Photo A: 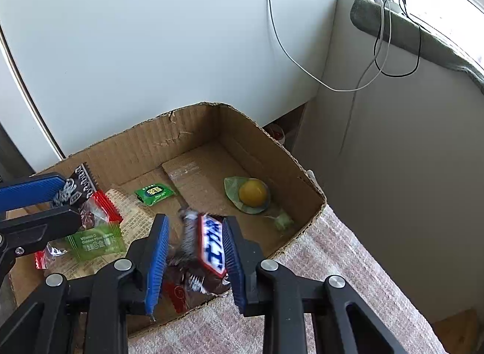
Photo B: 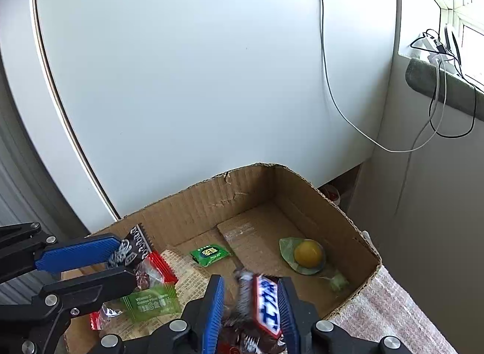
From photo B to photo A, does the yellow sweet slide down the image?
no
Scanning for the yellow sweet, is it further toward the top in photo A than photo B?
yes
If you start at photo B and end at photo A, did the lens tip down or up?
down
